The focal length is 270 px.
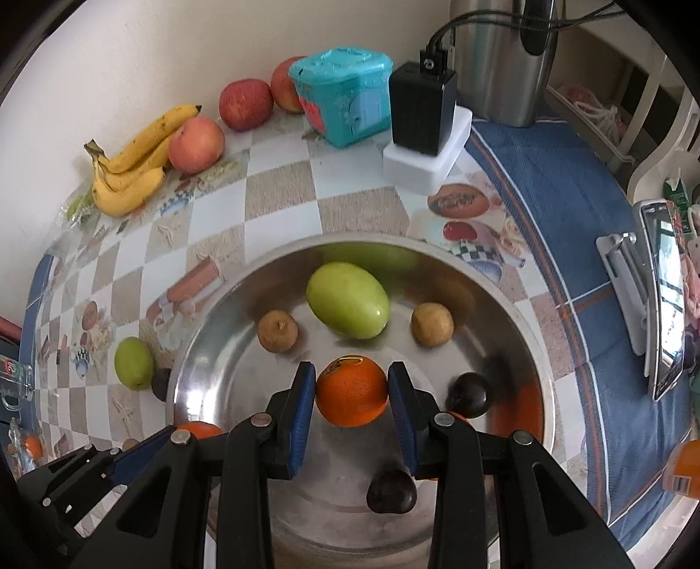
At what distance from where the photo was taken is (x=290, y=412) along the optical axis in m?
0.084

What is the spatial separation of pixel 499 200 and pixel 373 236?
0.123 metres

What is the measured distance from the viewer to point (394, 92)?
135mm

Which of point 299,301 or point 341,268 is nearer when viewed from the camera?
point 341,268

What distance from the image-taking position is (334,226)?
19.8 cm

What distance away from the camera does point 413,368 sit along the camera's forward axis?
157 mm

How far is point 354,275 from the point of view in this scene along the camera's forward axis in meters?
0.145

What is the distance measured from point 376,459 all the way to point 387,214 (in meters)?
0.170

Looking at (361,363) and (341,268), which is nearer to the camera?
(361,363)

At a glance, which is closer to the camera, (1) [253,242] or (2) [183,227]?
(1) [253,242]

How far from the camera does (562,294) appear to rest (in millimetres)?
153

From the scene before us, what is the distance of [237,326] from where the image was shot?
169 mm

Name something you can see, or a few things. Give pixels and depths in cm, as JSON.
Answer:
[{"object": "steel bowl", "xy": [531, 350], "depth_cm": 11.8}]

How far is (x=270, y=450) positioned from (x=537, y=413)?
0.432ft

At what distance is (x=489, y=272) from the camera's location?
0.168 metres

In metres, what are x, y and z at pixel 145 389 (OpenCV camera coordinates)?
(-0.168, 0.073, 0.166)

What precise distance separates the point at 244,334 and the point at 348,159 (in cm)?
17.6

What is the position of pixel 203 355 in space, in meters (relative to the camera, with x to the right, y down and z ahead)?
(-0.096, 0.036, 0.157)
